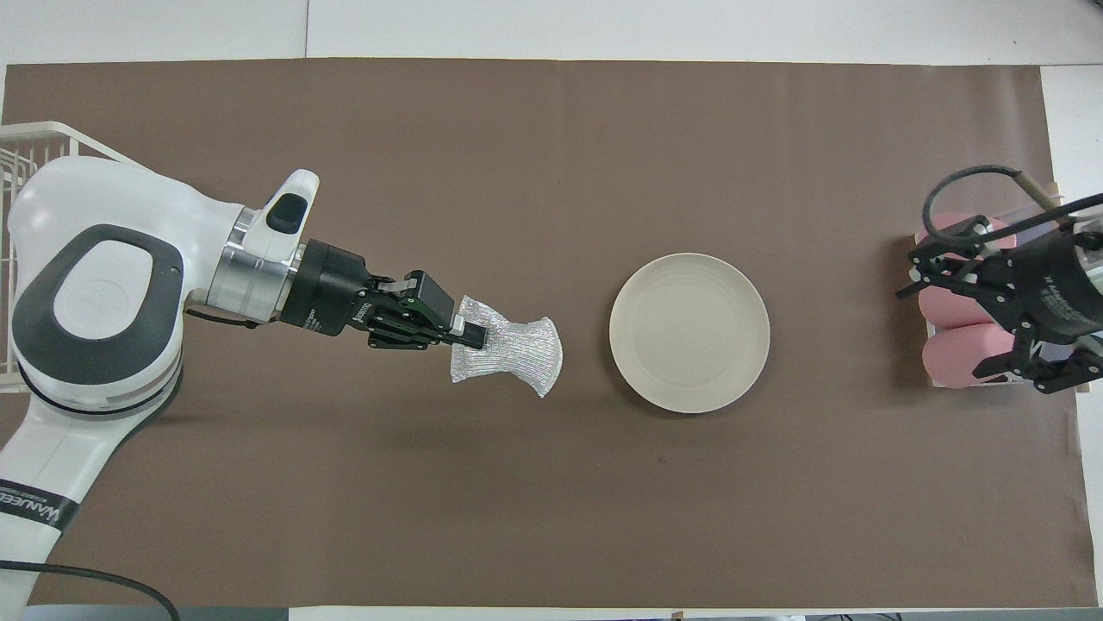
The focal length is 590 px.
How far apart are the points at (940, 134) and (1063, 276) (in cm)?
61.2
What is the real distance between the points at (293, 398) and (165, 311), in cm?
47.3
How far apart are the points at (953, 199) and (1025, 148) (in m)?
0.136
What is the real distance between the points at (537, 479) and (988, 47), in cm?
94.9
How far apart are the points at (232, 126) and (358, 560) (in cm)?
66.1
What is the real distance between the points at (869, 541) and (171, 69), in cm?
123.6
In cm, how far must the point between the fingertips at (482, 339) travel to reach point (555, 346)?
7.6
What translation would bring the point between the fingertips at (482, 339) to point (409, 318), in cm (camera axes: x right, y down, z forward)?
-5.8, -2.1, -4.9
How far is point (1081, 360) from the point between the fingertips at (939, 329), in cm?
10.5
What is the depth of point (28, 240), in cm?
38.9
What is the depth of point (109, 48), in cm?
91.6
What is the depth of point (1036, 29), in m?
0.912
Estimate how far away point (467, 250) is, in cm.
87.2
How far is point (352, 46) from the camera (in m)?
0.903
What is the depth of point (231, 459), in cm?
83.3
